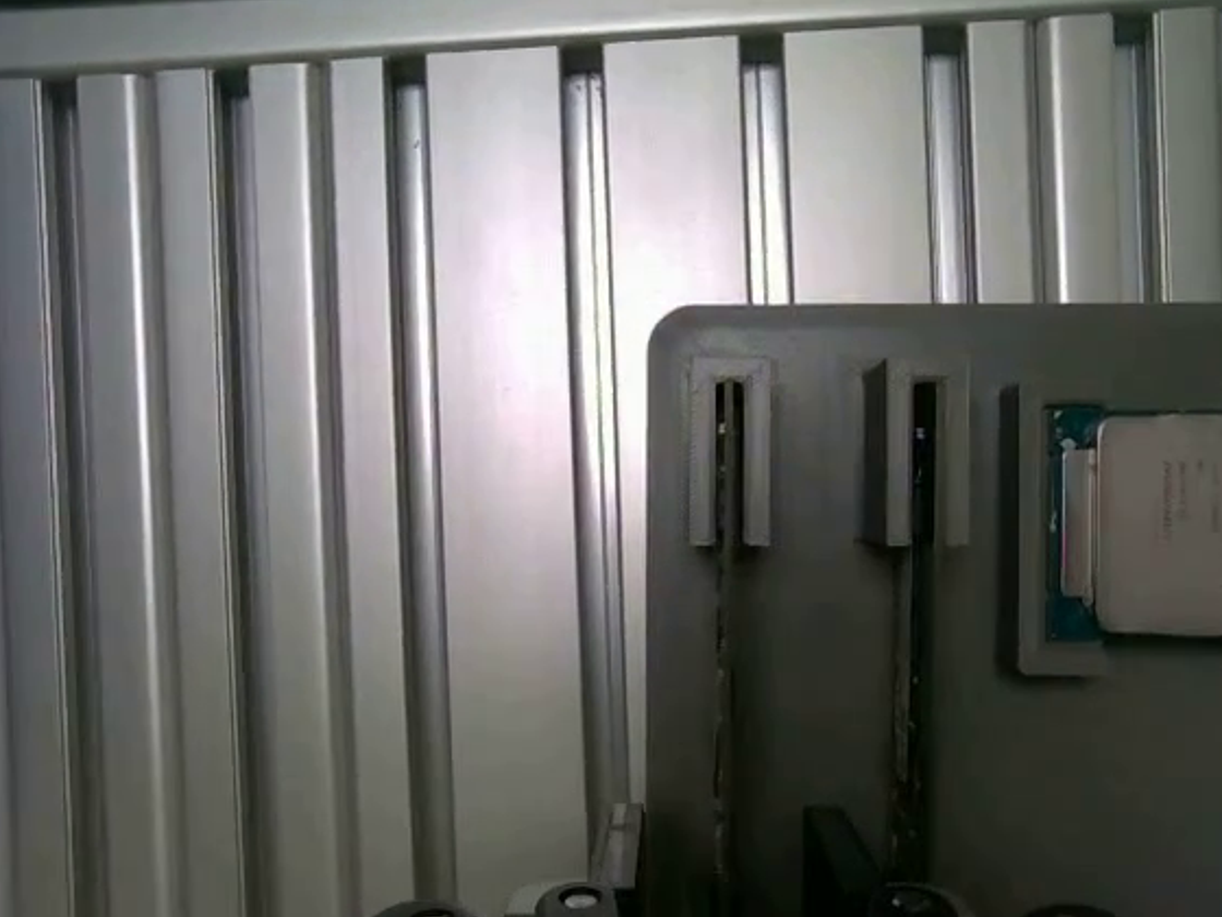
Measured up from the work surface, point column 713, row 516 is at 1.2 inches.
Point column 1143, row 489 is 0.9 inches above the work surface.
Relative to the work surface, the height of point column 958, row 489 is 1.2 inches.
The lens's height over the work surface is 7.4 inches.
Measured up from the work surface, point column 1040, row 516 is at 0.7 inches.
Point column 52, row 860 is 0.0 inches above the work surface.
